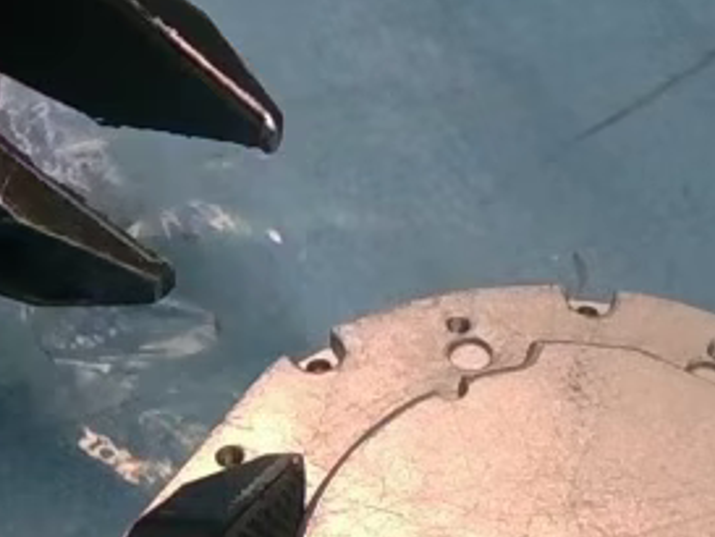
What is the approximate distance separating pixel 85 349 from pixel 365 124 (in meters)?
0.07

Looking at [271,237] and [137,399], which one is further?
[271,237]

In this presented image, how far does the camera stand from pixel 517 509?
0.10 meters

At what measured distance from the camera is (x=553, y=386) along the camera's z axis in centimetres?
11.0

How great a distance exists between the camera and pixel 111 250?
0.14 m

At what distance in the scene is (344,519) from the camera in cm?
10.0

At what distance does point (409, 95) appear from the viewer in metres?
0.21

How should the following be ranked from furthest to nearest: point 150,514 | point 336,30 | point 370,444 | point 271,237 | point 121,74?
point 336,30
point 271,237
point 121,74
point 370,444
point 150,514

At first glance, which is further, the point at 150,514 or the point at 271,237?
the point at 271,237

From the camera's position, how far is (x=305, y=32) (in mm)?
219

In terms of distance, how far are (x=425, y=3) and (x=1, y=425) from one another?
0.13 metres

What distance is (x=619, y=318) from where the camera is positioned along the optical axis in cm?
12.1

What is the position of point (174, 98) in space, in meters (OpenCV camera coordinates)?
(-0.026, -0.024, 0.156)

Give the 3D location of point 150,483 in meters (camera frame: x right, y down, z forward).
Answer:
(-0.029, 0.031, 0.149)

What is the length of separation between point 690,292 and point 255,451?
0.313ft

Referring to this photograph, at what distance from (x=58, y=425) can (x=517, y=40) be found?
12.2cm

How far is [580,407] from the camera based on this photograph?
0.354 ft

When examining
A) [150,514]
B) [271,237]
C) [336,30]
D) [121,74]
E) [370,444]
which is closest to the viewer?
[150,514]

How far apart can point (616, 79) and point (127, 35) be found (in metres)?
0.10

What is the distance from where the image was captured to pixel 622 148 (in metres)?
0.20

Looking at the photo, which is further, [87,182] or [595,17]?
[595,17]

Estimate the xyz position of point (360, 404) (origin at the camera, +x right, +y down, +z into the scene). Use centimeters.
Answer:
(0.1, 1.5, 11.4)
